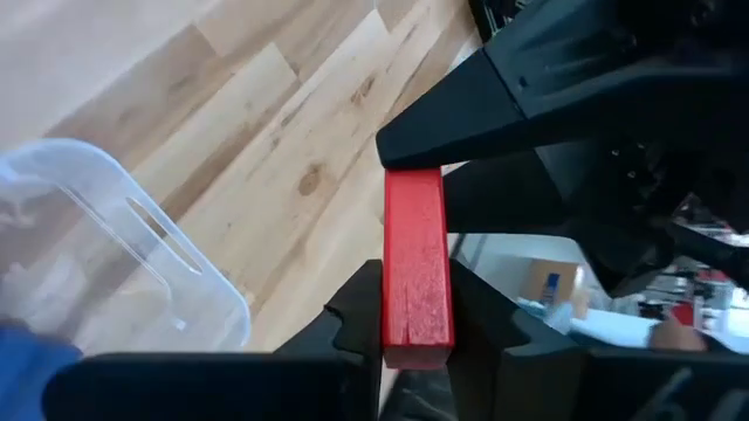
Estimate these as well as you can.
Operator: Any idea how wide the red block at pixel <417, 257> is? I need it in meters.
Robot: 0.015 m
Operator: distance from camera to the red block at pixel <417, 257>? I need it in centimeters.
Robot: 8.6 cm
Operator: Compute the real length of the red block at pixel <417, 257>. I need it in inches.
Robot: 1.9 in
